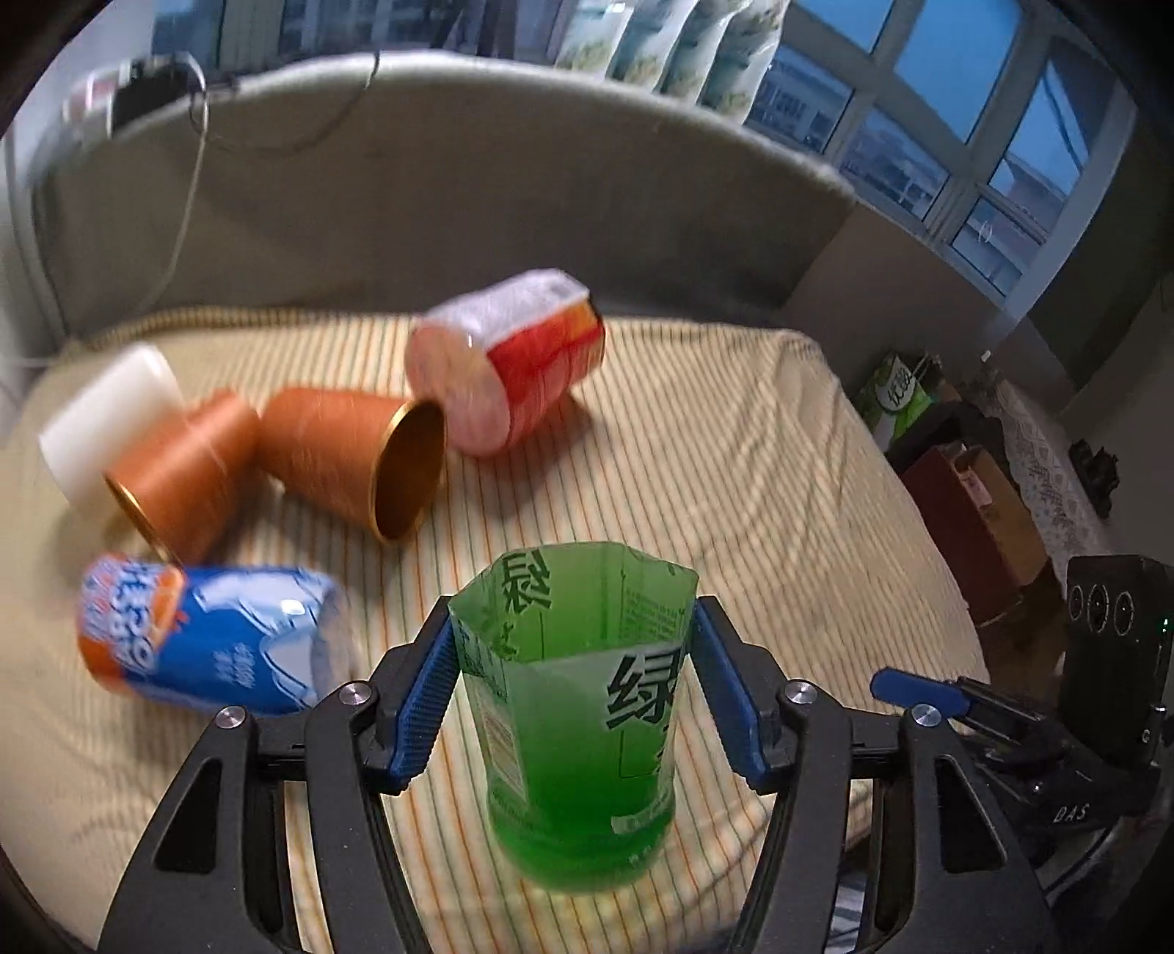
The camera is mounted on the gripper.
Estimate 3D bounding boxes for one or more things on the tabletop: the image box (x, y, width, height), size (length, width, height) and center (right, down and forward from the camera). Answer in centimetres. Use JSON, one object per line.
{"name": "copper-colored cup", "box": [258, 387, 187, 156], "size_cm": [8.4, 6.9, 6.9], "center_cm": [-11.6, -1.5, 19.7]}

